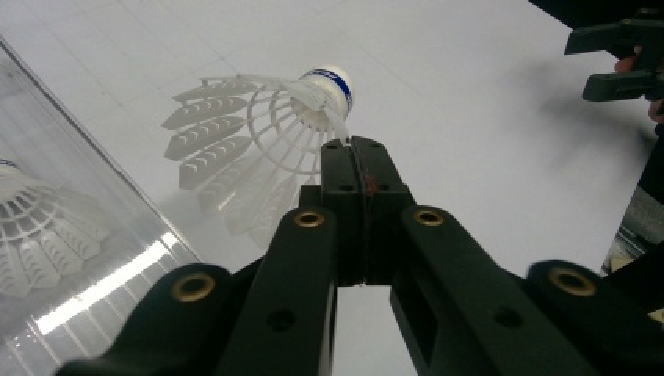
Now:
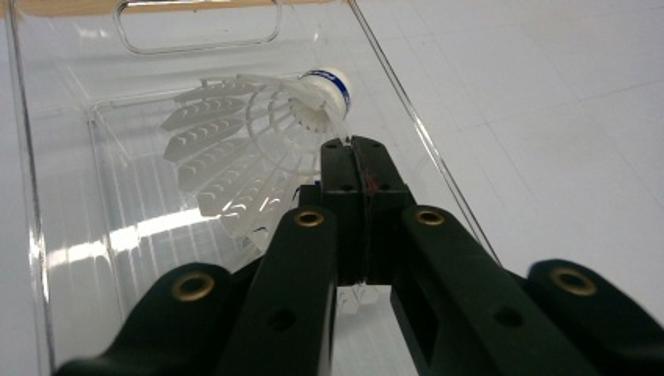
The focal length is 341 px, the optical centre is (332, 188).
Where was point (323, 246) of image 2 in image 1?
on the gripper
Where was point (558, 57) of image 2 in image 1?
out of view
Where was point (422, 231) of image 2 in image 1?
on the gripper
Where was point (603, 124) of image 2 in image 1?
[346, 27]
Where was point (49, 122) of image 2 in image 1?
out of view
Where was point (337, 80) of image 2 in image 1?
moved
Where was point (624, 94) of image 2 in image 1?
out of view
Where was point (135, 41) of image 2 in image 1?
out of view
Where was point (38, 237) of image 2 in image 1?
out of view
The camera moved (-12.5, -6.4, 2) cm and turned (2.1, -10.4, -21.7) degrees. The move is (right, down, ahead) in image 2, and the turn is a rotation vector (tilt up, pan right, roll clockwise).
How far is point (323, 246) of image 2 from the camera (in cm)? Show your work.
Match in image 1: it moves with the camera, so can't triangulate
Depth by eye: about 7.0 cm
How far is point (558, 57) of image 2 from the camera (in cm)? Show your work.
Match in image 1: out of view, so can't triangulate
Depth by eye: about 35.1 cm
